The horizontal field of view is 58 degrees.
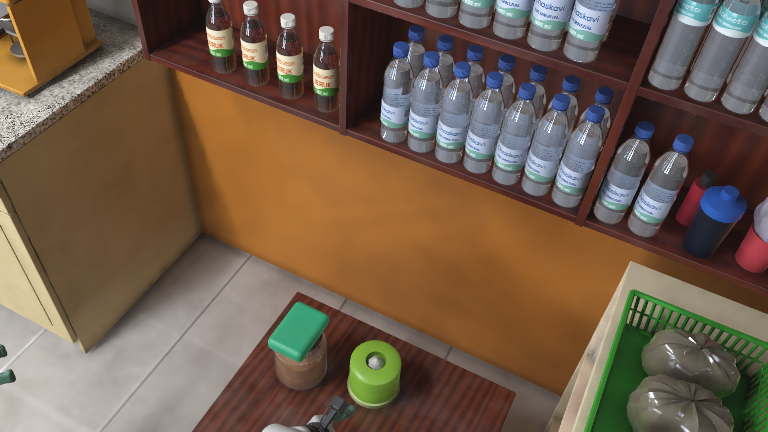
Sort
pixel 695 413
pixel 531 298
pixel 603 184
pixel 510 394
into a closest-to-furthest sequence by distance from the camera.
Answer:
pixel 695 413 → pixel 603 184 → pixel 510 394 → pixel 531 298

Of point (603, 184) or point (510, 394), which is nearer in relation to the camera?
point (603, 184)

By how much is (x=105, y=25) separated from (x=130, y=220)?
587 millimetres

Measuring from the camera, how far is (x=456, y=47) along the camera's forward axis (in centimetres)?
151.1

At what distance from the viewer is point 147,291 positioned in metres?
2.377

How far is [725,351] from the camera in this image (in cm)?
123.5

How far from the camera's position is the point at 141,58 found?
1.912m

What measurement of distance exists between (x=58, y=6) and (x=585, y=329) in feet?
5.335

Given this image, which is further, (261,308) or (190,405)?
(261,308)

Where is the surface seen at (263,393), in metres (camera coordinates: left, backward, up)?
(0.284, -1.618, -0.418)

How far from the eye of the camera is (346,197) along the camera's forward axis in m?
2.043

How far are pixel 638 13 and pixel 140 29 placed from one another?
111.2 centimetres

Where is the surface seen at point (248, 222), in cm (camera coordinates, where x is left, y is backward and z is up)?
(47.0, -238.1, -2.3)

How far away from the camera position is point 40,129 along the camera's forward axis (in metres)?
1.679

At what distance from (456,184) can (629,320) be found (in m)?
0.582

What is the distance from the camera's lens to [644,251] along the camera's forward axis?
65.04 inches

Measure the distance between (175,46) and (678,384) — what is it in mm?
1354

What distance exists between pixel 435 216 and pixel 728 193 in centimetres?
83.2

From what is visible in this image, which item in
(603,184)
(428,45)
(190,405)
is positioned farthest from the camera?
(190,405)

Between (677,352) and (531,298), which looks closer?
(677,352)

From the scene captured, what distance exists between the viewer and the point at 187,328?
7.498 ft

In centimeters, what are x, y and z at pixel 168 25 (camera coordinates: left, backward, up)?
(53.5, -170.4, 47.3)

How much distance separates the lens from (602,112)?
4.095 feet
